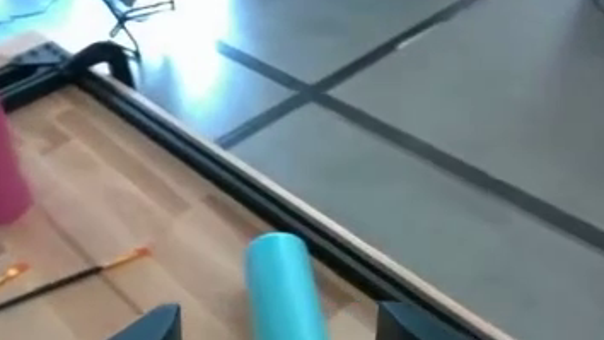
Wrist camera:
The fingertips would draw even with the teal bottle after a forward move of 213 millimetres.
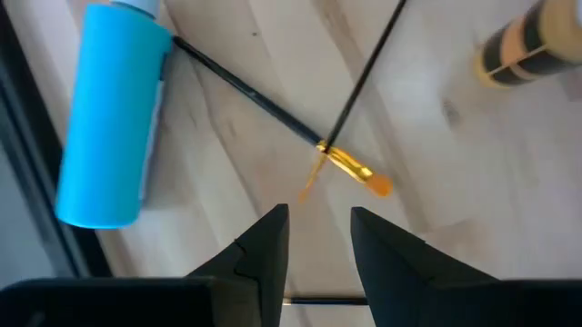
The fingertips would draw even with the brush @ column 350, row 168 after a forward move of 83 millimetres.
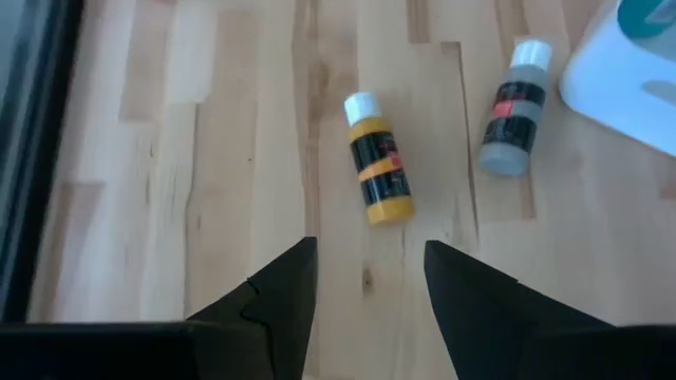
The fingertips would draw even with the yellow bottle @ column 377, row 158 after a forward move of 139 millimetres.
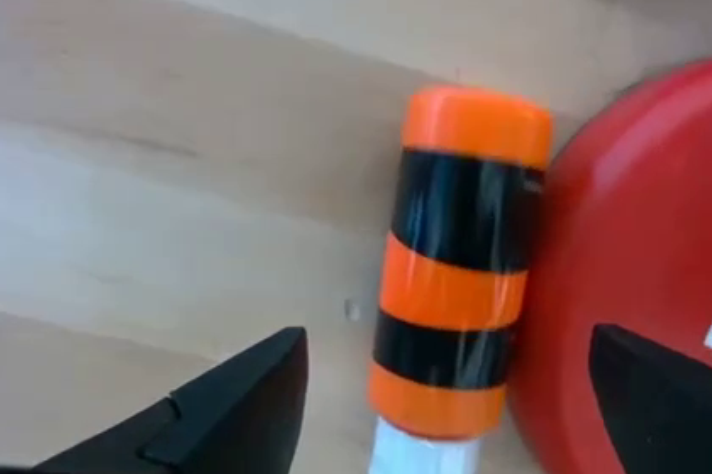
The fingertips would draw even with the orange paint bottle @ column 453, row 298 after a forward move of 14 millimetres.
